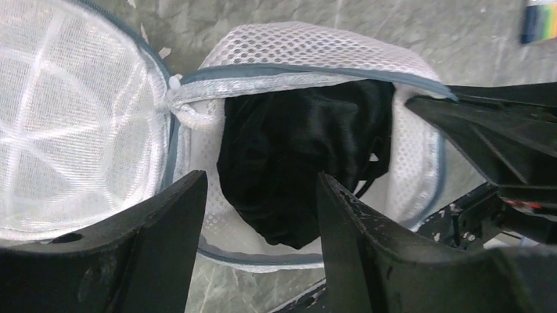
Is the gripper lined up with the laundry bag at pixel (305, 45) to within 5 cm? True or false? true
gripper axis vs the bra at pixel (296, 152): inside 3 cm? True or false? false
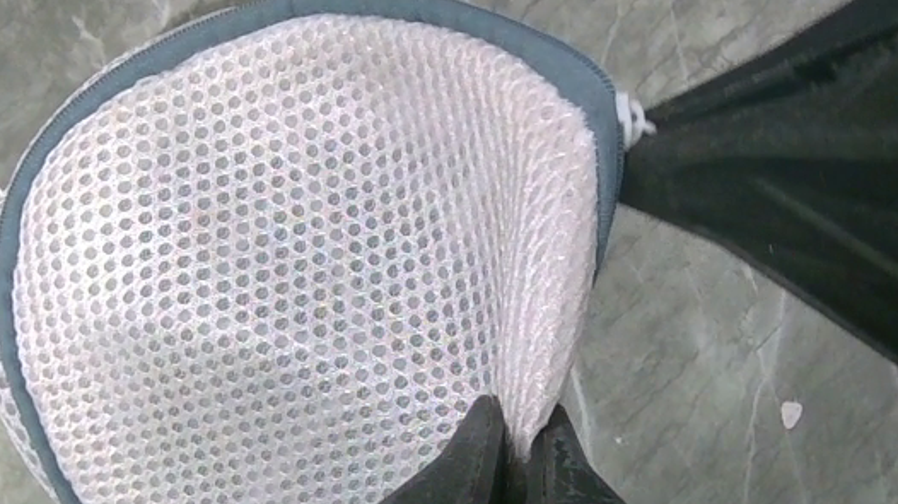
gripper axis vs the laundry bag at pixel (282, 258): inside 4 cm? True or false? false
